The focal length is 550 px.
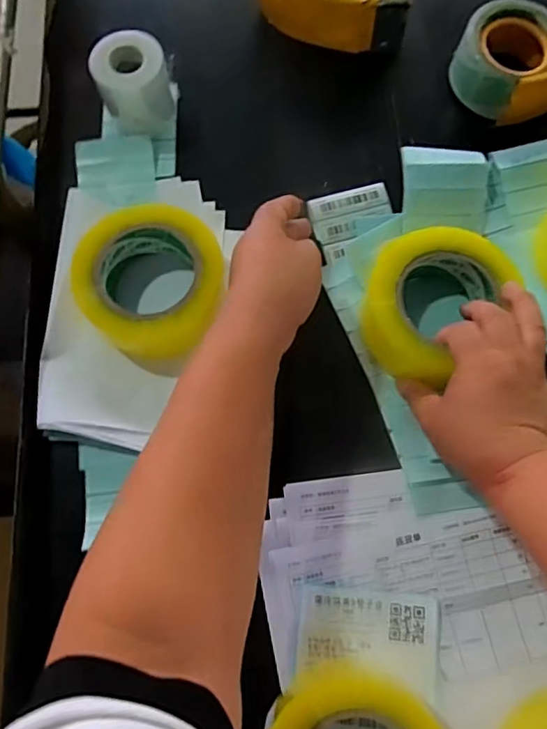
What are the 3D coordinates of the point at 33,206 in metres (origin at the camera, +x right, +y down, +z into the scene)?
(-0.236, -0.155, 0.536)

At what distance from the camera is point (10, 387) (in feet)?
1.624

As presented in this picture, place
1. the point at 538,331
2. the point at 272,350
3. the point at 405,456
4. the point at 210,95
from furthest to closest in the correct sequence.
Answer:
the point at 210,95 → the point at 405,456 → the point at 538,331 → the point at 272,350

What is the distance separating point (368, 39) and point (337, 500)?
0.457m

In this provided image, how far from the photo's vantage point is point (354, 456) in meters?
0.461

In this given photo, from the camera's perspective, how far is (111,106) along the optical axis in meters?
0.526

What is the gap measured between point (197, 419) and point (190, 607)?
10.0 centimetres

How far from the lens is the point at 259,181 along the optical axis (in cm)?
54.6

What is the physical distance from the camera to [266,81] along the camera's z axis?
0.585 m

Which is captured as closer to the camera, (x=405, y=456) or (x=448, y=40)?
(x=405, y=456)

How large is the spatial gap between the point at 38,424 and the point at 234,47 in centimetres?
44.6

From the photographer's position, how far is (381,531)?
0.441m

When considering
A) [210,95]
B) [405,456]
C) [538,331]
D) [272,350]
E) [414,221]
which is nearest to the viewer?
[272,350]

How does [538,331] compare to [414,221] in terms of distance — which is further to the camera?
[414,221]

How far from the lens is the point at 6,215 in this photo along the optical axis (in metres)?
0.521

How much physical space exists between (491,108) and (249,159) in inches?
9.55

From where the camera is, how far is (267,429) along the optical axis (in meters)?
0.352

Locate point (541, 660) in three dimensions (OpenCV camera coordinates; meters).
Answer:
(0.204, 0.225, 0.415)

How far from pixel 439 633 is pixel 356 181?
0.410 metres

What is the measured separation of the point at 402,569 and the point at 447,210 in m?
0.320

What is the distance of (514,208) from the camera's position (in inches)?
20.69

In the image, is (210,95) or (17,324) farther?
(210,95)

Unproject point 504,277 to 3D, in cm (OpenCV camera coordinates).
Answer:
(19.2, -7.2, 45.5)
